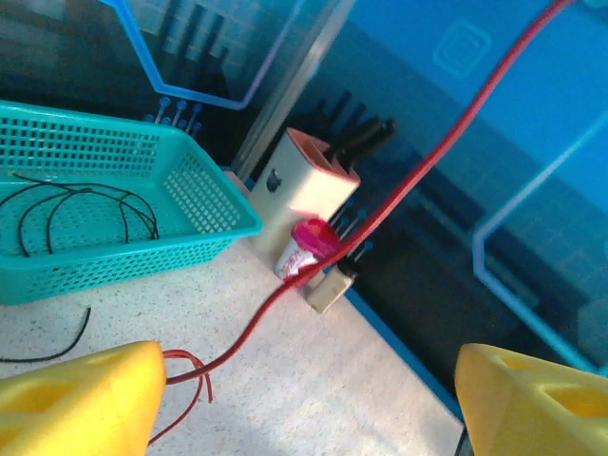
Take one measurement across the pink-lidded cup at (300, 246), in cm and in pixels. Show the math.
Real span ≈ 11.0 cm
Edge pixels: (279, 258), (332, 228)
Span in pixels = √((332 - 279)² + (258 - 228)²) = 61 px
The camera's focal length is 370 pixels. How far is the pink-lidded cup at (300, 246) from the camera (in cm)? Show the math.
Distance = focal length · real span / span in pixels = 370 · 11.0 / 61 = 66.7 cm
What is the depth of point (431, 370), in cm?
73.1
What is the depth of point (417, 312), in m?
0.734
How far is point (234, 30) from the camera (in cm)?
64.2
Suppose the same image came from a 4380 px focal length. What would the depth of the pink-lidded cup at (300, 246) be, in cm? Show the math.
Distance = focal length · real span / span in pixels = 4380 · 11.0 / 61 = 789.8 cm
